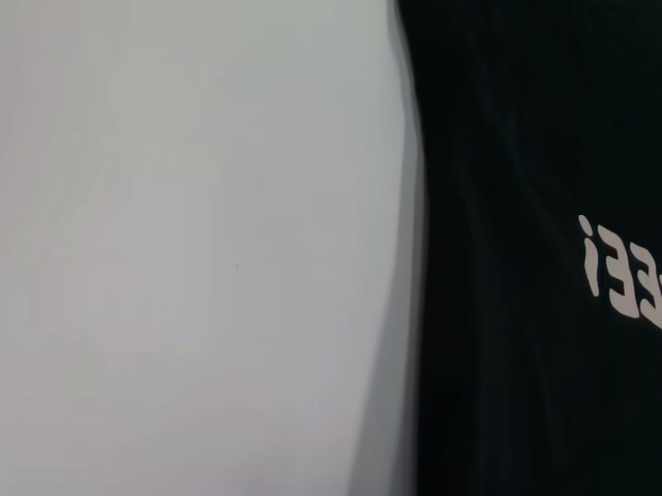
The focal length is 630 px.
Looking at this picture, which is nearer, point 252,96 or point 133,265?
point 133,265

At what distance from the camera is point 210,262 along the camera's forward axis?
18.6 cm

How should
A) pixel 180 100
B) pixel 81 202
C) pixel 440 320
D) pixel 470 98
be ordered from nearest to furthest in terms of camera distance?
pixel 81 202 < pixel 180 100 < pixel 440 320 < pixel 470 98

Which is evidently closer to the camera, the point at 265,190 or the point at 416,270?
the point at 265,190

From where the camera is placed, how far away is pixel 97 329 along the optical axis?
0.518ft

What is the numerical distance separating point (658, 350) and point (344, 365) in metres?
0.249

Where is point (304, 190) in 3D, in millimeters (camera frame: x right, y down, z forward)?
(-7, -22, 223)

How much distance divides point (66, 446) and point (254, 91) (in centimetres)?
13.3

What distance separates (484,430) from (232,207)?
4.90 inches

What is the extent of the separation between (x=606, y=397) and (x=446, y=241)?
0.405 ft

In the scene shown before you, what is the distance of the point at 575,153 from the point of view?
1.255 feet

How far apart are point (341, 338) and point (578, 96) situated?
11.36 inches

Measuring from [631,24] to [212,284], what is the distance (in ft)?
1.661

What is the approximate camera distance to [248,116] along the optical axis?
217mm

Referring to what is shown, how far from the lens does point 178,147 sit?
0.193m

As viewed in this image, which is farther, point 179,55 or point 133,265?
point 179,55

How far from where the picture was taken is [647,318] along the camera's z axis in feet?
1.230

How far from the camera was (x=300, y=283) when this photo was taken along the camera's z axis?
0.207m

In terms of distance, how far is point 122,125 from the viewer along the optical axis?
0.182 m

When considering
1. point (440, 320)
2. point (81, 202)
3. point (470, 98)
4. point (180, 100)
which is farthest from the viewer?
point (470, 98)

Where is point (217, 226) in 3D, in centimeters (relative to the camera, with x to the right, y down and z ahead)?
(-3.2, -0.8, 19.3)

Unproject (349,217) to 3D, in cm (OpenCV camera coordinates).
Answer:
(0.9, -1.3, 23.4)

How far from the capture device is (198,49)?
212mm
